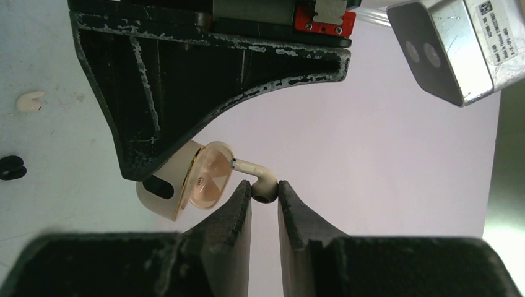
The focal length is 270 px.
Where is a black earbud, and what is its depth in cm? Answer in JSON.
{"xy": [13, 170], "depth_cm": 25.4}
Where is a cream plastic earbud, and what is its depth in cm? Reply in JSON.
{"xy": [28, 105], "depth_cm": 26.1}
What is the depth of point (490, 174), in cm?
79.5
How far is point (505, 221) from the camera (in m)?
1.006
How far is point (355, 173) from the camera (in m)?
0.778
